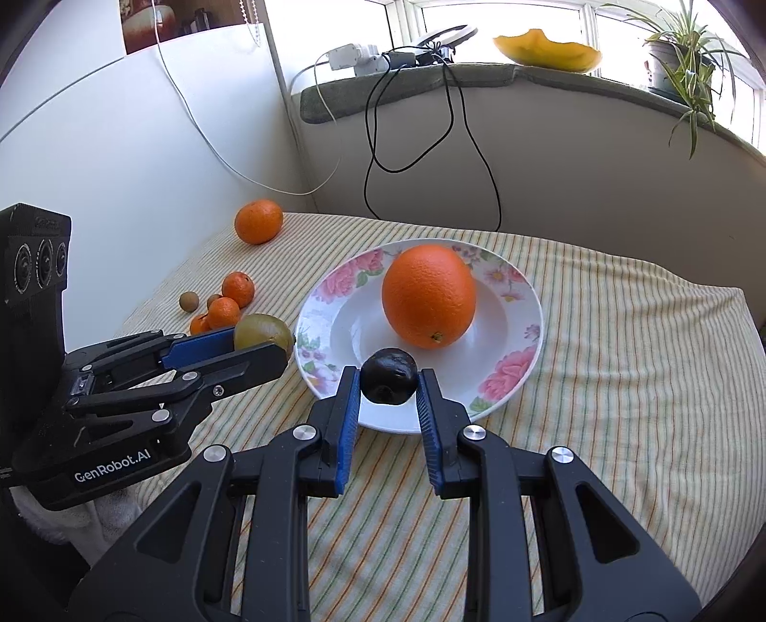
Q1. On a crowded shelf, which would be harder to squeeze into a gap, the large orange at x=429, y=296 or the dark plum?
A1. the large orange

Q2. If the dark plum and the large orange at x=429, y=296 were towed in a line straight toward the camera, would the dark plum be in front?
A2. yes

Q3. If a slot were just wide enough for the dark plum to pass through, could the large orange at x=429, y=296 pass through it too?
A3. no

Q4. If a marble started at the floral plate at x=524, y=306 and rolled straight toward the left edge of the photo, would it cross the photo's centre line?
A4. yes

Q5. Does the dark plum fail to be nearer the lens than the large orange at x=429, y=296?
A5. no

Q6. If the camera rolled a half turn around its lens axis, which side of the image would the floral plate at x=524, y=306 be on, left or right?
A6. left

